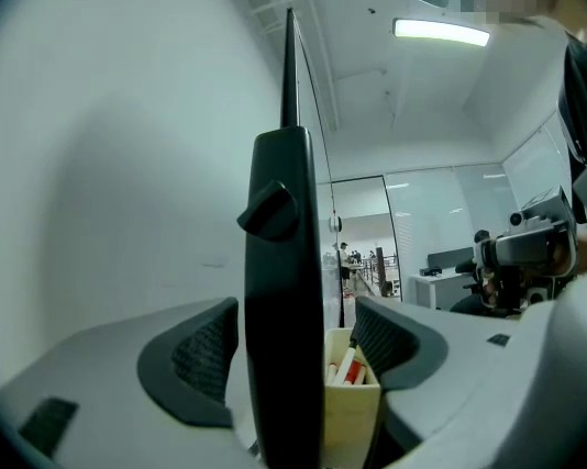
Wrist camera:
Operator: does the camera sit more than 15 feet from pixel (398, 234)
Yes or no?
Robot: no
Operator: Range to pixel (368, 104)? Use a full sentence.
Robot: From where the picture was taken, pixel (368, 104) is about 6.9 feet away.
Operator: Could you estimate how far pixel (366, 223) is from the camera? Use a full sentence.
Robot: The estimated depth of pixel (366, 223) from the camera is 8.2 feet.
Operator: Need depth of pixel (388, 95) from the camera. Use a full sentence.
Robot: The camera depth at pixel (388, 95) is 6.1 feet.
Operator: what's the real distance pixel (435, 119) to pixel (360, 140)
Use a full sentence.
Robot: The distance separating pixel (435, 119) and pixel (360, 140) is roughly 5.3 feet.
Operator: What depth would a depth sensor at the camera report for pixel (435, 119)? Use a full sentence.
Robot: The camera is separated from pixel (435, 119) by 6.6 feet.
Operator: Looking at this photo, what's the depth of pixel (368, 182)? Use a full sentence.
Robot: Pixel (368, 182) has a depth from the camera of 7.7 feet.
